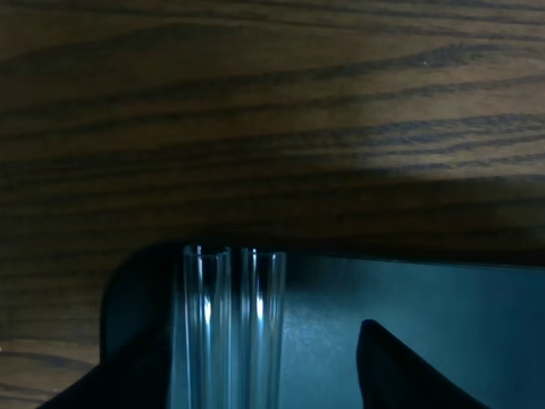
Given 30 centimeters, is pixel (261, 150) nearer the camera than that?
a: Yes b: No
a

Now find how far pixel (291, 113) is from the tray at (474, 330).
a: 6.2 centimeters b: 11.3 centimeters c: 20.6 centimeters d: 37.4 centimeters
b

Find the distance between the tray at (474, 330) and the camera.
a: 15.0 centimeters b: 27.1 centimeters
a

